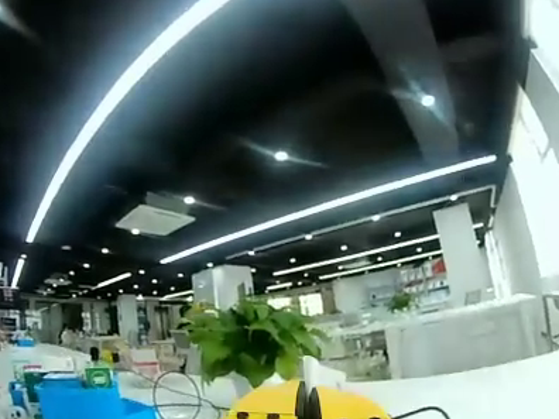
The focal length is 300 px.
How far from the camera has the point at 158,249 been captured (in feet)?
16.619

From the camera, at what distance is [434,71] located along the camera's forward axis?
2297 millimetres

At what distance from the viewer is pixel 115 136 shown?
276.9cm

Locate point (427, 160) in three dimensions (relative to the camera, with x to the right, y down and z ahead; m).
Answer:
(1.915, -0.693, 3.576)

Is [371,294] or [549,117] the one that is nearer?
[549,117]

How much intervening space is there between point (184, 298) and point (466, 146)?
4988 mm

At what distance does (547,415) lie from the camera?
0.239 m

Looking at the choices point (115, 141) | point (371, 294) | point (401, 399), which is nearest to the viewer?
point (401, 399)

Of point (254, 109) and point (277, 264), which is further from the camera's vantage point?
point (277, 264)

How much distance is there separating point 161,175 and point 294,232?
89.34 inches

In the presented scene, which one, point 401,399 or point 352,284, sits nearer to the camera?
point 401,399

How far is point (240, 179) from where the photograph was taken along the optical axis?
148.77 inches

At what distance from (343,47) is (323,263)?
3.375m

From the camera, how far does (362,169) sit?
3747 mm

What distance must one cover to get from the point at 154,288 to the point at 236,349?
496.5cm

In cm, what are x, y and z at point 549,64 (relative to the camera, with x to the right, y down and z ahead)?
(198.7, -123.3, 138.3)

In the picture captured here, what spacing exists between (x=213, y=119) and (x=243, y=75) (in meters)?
0.603

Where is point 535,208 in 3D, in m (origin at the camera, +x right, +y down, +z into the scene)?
(2.964, -0.108, 2.563)

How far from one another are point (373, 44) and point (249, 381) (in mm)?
2438

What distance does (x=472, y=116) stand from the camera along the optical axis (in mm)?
2835

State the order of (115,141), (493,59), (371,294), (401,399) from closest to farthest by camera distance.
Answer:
(401,399) < (493,59) < (115,141) < (371,294)

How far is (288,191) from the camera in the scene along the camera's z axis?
410.1 centimetres

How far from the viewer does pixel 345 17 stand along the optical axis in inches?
75.17
